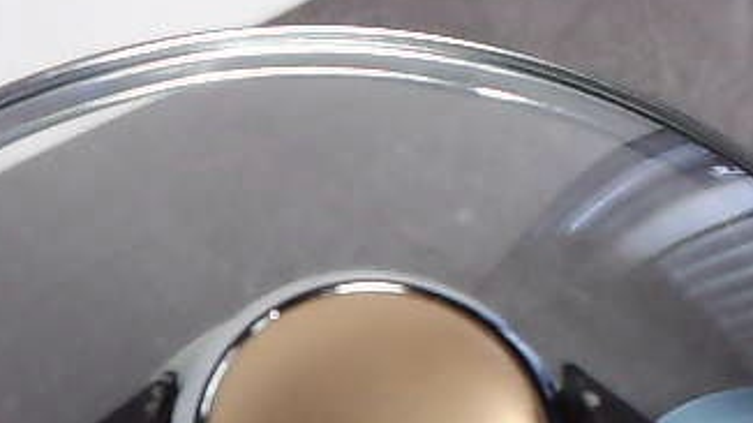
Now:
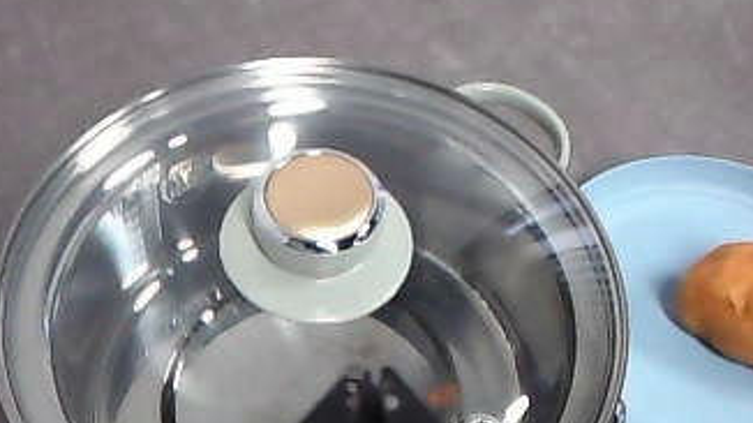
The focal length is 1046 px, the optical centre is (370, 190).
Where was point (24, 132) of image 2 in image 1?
out of view
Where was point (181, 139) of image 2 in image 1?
out of view
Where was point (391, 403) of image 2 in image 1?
on the gripper
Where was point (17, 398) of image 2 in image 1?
out of view
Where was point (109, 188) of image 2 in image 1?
out of view
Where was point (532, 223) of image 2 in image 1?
out of view
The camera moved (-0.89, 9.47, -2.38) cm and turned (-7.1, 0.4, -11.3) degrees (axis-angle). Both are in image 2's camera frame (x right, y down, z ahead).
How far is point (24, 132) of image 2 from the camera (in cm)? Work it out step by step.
Same point in image 1: out of view, so can't triangulate
Depth ≈ 62.6 cm
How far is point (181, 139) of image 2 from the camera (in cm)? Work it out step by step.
Same point in image 1: out of view, so can't triangulate
Depth ≈ 46.5 cm
